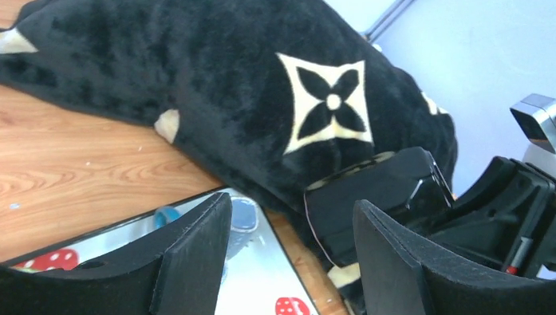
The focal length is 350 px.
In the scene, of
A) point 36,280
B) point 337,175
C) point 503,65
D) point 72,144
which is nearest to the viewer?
point 36,280

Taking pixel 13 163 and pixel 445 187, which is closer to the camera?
pixel 445 187

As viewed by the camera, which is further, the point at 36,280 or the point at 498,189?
the point at 498,189

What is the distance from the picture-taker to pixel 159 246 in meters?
0.087

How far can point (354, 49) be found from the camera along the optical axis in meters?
0.443

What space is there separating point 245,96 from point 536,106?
27.2 centimetres

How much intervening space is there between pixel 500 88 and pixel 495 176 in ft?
1.983

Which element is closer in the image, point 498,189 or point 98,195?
point 498,189

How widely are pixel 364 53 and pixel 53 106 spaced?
0.394 metres

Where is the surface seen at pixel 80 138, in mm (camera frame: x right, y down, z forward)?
(-239, -23, 422)

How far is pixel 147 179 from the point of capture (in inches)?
17.31

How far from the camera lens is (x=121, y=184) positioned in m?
0.420

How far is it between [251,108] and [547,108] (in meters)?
0.273

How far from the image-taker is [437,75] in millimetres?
883

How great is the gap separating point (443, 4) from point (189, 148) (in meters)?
0.765

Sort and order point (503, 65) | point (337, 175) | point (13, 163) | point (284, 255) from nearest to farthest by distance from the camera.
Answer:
point (337, 175)
point (13, 163)
point (284, 255)
point (503, 65)

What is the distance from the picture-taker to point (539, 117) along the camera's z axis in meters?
0.258

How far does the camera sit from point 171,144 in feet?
1.581

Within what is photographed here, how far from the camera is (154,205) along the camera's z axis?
0.429 m

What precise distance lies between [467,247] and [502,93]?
64.3 centimetres

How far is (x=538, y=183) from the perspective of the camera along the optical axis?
0.251m

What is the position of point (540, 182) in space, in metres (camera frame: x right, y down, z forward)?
(0.199, 0.019, 0.251)

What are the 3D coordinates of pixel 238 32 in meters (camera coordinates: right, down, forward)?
(-0.043, -0.135, 0.374)
